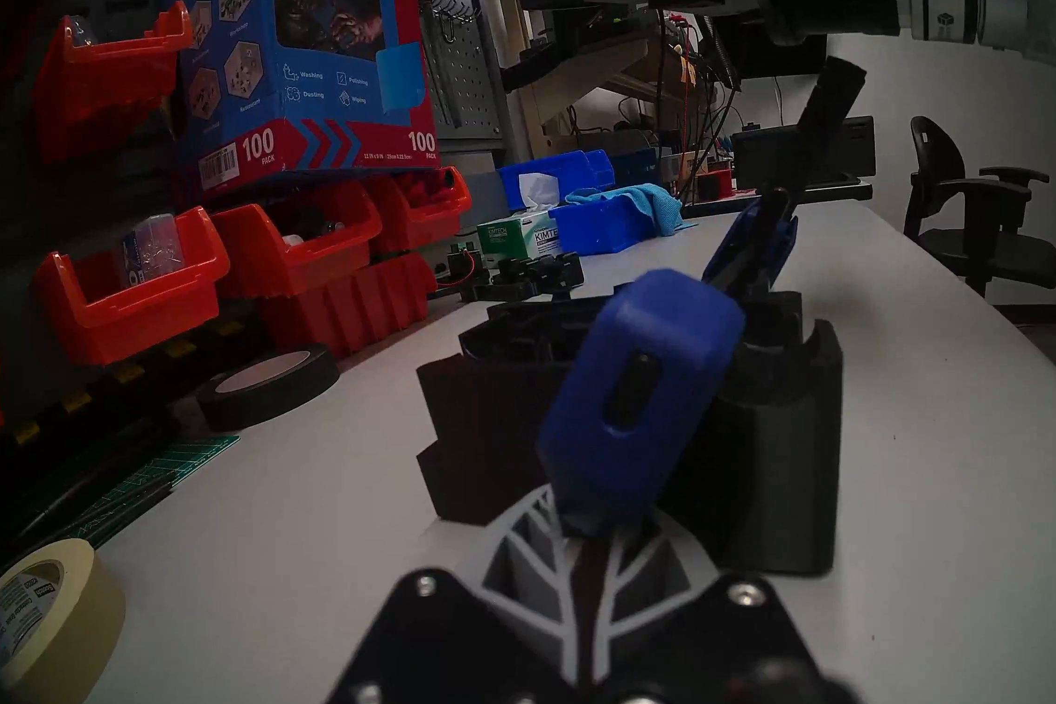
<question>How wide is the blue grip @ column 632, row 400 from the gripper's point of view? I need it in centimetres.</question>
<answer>I'd say 2.5 centimeters.</answer>
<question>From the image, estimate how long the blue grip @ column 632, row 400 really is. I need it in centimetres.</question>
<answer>That's around 5.6 centimeters.</answer>
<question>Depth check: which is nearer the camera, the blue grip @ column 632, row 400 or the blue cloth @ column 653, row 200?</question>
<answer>I'd say the blue grip.</answer>
